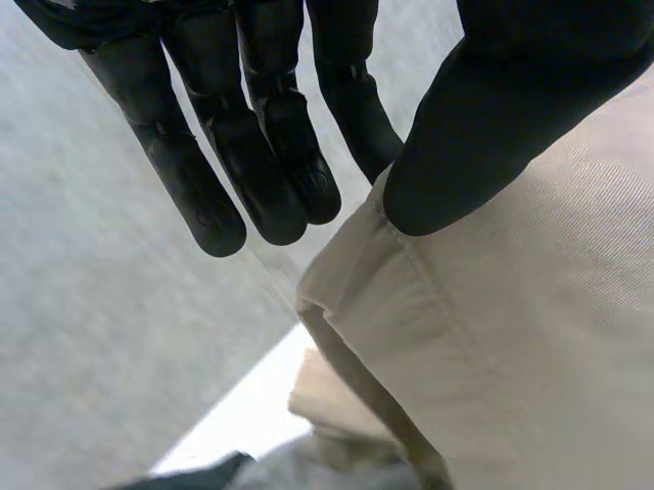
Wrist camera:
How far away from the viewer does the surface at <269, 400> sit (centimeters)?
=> 53.1 cm.
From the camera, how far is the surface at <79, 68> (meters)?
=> It's 0.556 m away.
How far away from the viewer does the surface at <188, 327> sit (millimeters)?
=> About 616 mm.
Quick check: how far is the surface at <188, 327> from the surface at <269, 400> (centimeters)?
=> Close to 18.0 cm.
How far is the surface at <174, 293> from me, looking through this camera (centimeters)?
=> 60.8 cm from the camera.
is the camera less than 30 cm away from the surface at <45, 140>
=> No
